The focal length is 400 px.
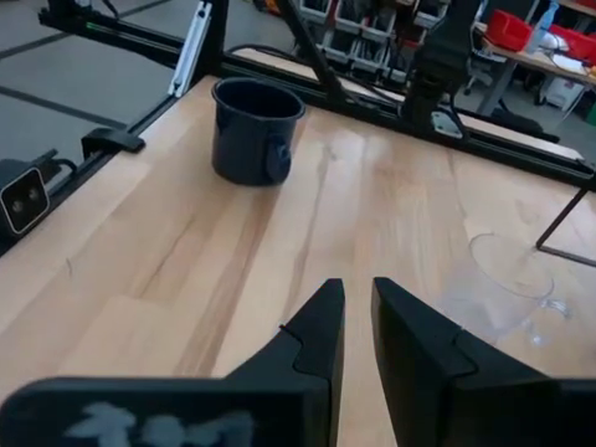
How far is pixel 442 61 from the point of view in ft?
1.931

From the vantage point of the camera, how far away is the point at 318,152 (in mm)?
558

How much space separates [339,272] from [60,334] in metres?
0.231

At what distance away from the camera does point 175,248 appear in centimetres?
36.3

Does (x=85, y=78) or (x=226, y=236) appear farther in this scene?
(x=85, y=78)

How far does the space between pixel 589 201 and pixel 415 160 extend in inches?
12.31

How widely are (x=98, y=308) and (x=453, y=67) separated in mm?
561

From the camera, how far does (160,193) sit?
41.6cm

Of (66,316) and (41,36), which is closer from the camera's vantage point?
(66,316)

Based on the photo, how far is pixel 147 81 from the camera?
242.7 cm

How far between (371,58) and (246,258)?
2027 millimetres

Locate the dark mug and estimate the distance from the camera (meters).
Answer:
[253,130], 0.408 meters

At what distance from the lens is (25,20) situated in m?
2.708

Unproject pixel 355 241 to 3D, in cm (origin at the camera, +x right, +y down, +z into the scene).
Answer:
(6.2, 1.9, 42.6)

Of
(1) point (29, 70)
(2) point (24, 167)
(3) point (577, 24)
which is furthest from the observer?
(3) point (577, 24)

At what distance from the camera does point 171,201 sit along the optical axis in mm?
409

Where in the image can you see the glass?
(514, 292)

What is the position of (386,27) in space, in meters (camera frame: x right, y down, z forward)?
(0.454, -0.999, 2.024)

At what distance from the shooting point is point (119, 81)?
2342 mm
